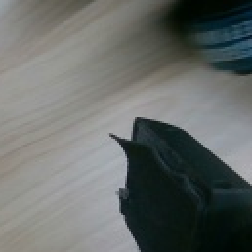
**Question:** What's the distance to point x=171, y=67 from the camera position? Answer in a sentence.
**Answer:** I'd say 8.1 inches.

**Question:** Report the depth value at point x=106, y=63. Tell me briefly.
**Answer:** Approximately 7.7 inches.

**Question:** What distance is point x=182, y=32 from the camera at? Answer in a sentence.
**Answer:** The camera is 8.2 inches from point x=182, y=32.

